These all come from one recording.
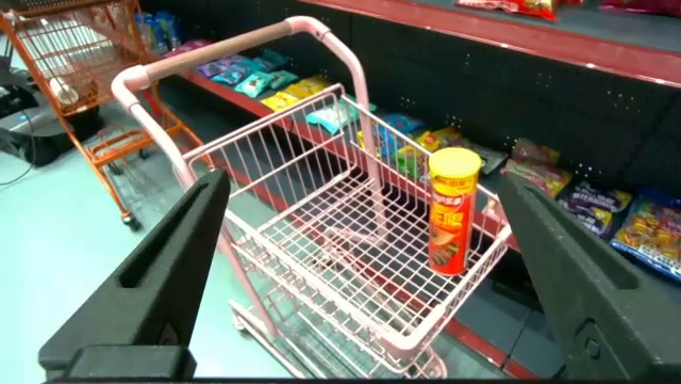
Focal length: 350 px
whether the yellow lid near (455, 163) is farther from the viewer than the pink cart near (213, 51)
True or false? false
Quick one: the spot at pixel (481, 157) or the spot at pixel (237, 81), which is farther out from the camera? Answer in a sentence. Seen from the camera, of the spot at pixel (237, 81) and the spot at pixel (481, 157) the further one is the spot at pixel (237, 81).
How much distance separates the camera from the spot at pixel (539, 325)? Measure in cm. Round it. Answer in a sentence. From where the picture was taken, the spot at pixel (539, 325) is about 100 cm away.
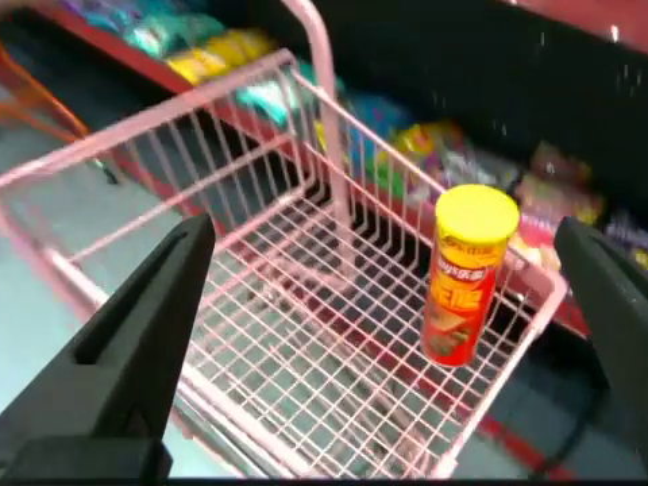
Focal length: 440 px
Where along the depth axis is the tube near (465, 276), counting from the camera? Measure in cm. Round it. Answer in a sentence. From where the picture was taken, the tube near (465, 276) is about 37 cm away.
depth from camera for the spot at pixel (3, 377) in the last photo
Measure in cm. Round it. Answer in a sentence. The camera's distance to the spot at pixel (3, 377) in the last photo comes out to 111 cm.
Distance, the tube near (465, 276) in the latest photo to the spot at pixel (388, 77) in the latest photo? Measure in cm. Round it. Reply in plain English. Straight-line distance, the tube near (465, 276) in the latest photo to the spot at pixel (388, 77) in the latest photo: 71 cm.
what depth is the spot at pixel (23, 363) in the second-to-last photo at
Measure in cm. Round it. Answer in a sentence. The spot at pixel (23, 363) in the second-to-last photo has a depth from the camera of 114 cm.
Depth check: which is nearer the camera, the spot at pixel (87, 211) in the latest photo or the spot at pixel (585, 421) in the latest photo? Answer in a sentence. Between the spot at pixel (87, 211) in the latest photo and the spot at pixel (585, 421) in the latest photo, the one closer to the camera is the spot at pixel (585, 421) in the latest photo.
